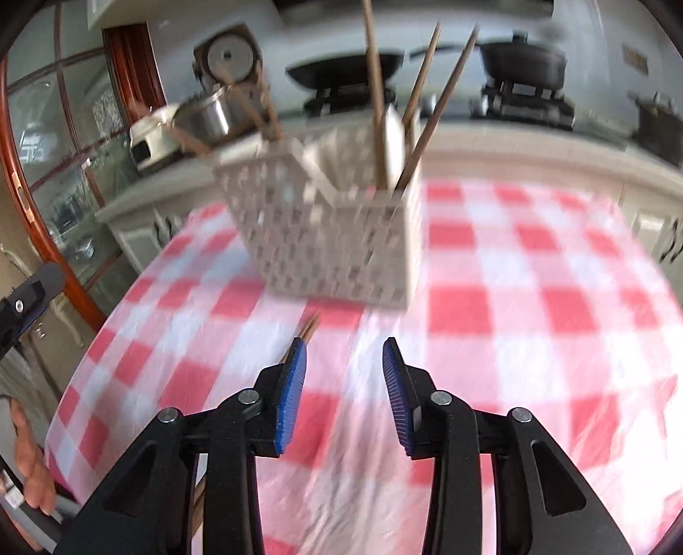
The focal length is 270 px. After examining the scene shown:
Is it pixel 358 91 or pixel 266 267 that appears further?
pixel 358 91

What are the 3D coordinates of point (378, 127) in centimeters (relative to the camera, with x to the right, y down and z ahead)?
(2.4, -9.7, 15.6)

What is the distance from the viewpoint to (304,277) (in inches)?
9.27

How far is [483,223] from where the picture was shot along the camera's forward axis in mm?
305

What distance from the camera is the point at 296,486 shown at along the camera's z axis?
0.13m

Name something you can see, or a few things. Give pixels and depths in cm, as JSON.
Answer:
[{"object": "white lattice utensil holder", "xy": [333, 245], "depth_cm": 19.9}, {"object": "pale spoon", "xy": [392, 139], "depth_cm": 16.1}]

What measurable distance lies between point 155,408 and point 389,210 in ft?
0.87

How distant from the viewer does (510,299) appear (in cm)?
21.1

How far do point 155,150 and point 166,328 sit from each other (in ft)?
2.67

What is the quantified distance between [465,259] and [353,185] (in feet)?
0.45

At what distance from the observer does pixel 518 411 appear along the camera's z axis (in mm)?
63

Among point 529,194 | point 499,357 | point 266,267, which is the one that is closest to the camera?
point 499,357

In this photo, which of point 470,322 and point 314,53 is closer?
point 470,322

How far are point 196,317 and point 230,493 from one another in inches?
10.78

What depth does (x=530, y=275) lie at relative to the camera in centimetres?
22.6

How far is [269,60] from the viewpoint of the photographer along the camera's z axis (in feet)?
2.51

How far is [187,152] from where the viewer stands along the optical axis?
699 millimetres

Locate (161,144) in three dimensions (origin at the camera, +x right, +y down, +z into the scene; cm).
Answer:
(-63.9, -47.3, 72.3)
